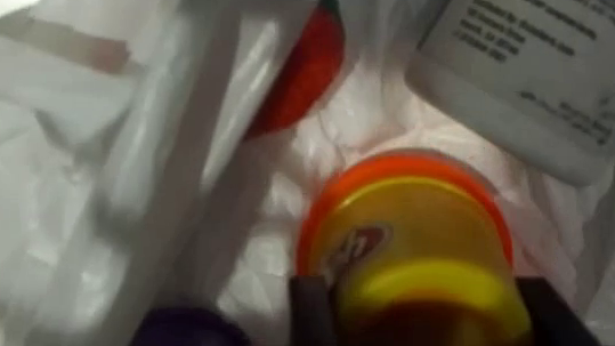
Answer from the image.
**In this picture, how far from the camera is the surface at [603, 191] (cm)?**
20.8 centimeters

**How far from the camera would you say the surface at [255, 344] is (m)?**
0.214 meters

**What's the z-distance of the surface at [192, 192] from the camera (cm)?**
14.5 centimeters

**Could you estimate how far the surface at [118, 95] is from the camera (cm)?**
12.9 centimeters

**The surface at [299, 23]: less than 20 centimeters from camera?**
Yes

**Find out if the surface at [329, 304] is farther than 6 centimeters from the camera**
Yes

